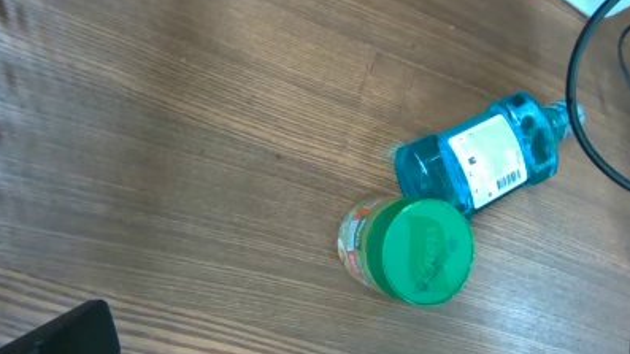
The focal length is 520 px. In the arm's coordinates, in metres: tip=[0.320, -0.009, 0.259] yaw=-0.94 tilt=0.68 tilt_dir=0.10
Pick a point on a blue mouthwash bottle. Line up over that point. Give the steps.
Blue mouthwash bottle: at (465, 165)
Spot straight below the gripper: (219, 238)
Gap right in the image ≈ 0.172 m
Gap up in the image ≈ 0.053 m
Image right, in the arm's axes = (cos(yaw), sin(yaw)) = (cos(-0.94), sin(-0.94)) = (0.590, -0.808)
Image up, in the arm's axes = (-sin(yaw), cos(yaw)) = (0.808, 0.590)
Move = gap right × image right + gap up × image up = 0.172 × (0.590, -0.808) + 0.053 × (0.808, 0.590) = (0.144, -0.108) m
New position = tip + move = (0.320, -0.009) + (0.144, -0.108) = (0.464, -0.117) m
Distance to move = √(0.144² + (-0.108)²) = 0.180 m
Lined up to begin with (within 0.02 m)? 0.180 ≥ 0.02, so no
